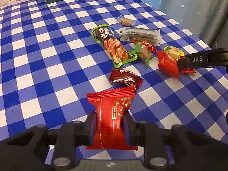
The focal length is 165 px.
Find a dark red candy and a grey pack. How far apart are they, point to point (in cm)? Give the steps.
Dark red candy: pixel (126, 79), depth ~ 24.8 cm
Grey pack: pixel (140, 34), depth ~ 32.5 cm
Offset in the image plane ~ 9.6 cm
Depth offset = 32.5 - 24.8 = 7.7 cm
Distance = sqrt(offset in the image plane**2 + depth offset**2) = sqrt(9.6**2 + 7.7**2) = 12.3 cm
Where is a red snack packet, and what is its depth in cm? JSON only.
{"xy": [111, 111], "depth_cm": 13.8}
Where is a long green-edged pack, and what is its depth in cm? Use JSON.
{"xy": [112, 45], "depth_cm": 29.2}
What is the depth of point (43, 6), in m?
0.434
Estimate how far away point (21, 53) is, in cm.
29.0
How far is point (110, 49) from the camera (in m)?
0.297
